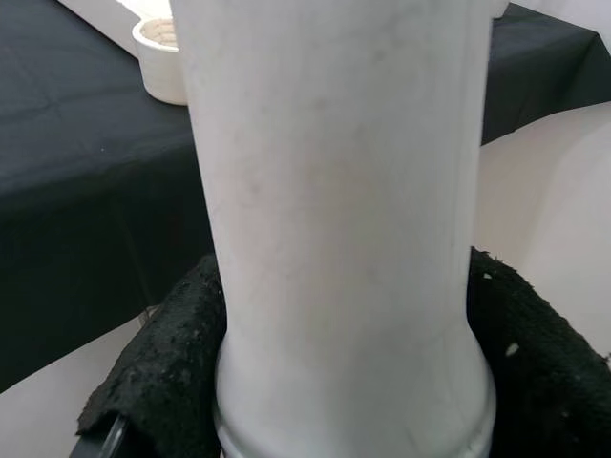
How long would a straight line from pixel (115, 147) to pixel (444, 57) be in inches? 8.5 inches
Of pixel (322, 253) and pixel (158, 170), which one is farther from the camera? Pixel (158, 170)
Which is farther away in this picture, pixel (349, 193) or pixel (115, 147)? Pixel (115, 147)
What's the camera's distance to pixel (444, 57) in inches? 2.1 inches
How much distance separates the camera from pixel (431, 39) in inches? 2.0 inches
